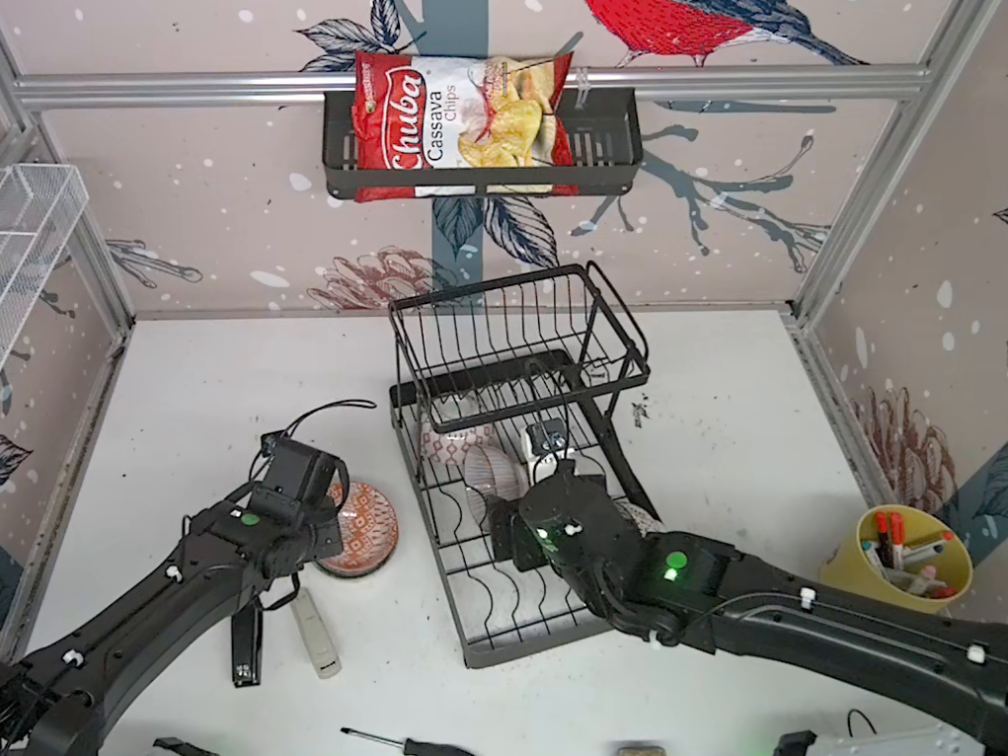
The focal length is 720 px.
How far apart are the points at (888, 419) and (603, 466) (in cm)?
44.3
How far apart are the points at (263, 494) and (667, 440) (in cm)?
64.7
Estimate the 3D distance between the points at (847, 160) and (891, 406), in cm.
36.8
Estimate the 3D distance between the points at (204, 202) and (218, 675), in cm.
67.8
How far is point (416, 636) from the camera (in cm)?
88.2
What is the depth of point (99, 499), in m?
1.01
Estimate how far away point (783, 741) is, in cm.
70.2
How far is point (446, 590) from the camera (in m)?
0.89
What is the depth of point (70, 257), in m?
1.13
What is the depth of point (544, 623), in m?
0.86
